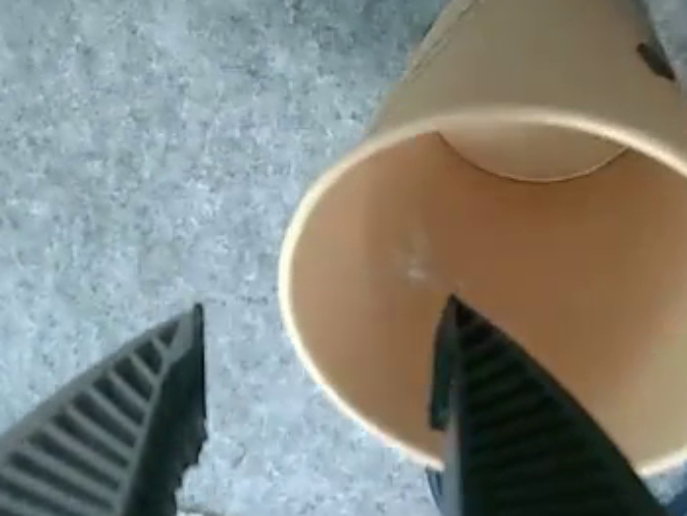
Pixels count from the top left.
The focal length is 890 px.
(1) Quick one: depth of point (x=254, y=63)? Report lengths in millimeters. Number only.
Solution: 242
(2) What's the distance to point (x=4, y=38) from the camera position? Report lengths in millimeters. Number only.
Solution: 258
(3) Compute the depth of point (x=179, y=8) in camera coordinates. Report lengths in millimeters. Number only.
Solution: 238
(4) From this vantage point, how far off is point (x=140, y=515)? Report lengths in millimeters. Number only.
Solution: 95
